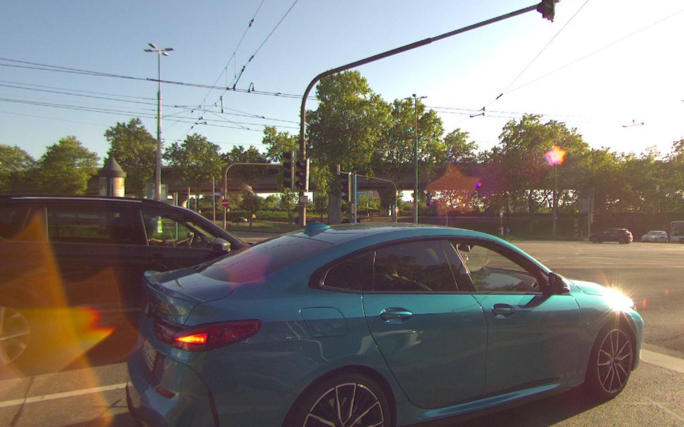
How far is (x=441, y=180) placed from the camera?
250 feet

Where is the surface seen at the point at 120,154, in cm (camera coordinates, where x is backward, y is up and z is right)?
(-6956, 828, -3236)

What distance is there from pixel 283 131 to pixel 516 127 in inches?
1436

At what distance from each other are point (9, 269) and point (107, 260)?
79cm

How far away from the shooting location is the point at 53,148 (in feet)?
252

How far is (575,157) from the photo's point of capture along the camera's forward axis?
65.0 meters

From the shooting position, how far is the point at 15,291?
475cm

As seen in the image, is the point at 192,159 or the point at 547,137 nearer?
the point at 547,137

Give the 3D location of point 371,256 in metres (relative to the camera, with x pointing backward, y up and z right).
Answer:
(-2.83, -0.26, 0.19)

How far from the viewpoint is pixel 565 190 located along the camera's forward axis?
229 feet

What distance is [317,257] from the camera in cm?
267

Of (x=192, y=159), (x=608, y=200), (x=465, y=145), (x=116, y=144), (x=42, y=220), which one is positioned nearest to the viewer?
(x=42, y=220)

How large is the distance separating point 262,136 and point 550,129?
138 ft

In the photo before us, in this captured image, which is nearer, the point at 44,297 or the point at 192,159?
the point at 44,297

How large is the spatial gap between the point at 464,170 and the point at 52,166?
6731 centimetres

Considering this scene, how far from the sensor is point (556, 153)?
214 feet

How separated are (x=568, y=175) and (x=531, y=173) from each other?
206 inches

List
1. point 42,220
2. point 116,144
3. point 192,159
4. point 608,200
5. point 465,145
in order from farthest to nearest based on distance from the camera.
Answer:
point 192,159, point 465,145, point 116,144, point 608,200, point 42,220

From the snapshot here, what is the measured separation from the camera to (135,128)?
7159cm

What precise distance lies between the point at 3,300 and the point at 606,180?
72717mm

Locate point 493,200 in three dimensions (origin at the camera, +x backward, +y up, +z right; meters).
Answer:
(-77.27, 2.16, 26.32)

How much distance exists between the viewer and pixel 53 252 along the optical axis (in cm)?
475
